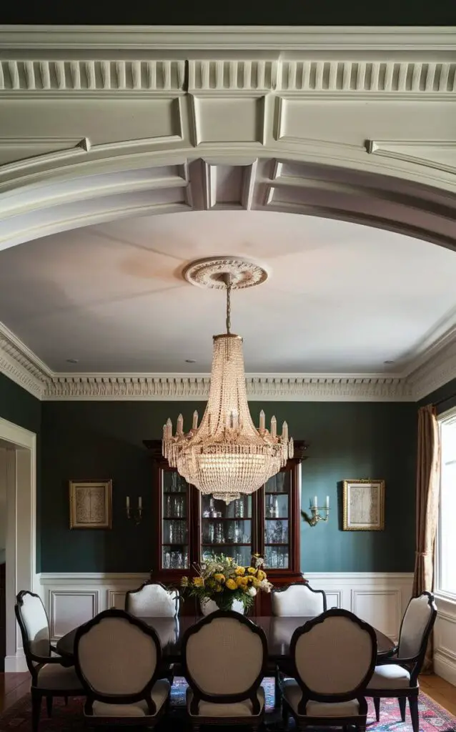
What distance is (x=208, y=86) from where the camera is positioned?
1857 mm

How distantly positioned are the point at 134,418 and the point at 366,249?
4291 millimetres

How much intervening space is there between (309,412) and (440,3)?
5.95 meters

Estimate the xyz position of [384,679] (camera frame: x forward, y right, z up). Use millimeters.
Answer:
(4496, 976, -1951)

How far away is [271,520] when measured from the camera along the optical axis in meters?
7.09

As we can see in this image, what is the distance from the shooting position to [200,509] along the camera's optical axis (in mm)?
7047

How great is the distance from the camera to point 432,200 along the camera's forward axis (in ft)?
6.46

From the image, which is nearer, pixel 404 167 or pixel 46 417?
pixel 404 167

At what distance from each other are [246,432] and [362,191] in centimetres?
269

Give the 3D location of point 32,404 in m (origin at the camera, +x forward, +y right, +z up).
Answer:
(7.06, -1.91, -0.37)

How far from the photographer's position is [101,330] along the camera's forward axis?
5.55 m

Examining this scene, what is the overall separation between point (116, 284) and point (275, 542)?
3.63 m

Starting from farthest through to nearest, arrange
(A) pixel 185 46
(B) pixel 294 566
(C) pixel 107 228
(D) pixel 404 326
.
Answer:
(B) pixel 294 566 > (D) pixel 404 326 > (C) pixel 107 228 > (A) pixel 185 46

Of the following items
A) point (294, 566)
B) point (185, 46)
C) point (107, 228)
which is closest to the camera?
point (185, 46)

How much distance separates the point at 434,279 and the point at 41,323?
9.13 ft

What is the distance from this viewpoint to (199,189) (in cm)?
208

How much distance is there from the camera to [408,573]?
736 cm

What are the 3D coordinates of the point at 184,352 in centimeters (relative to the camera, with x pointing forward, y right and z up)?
(637, -39, 12)

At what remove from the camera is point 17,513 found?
692 cm

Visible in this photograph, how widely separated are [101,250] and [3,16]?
198 cm

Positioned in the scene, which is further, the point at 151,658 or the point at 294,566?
the point at 294,566

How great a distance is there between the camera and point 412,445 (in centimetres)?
750
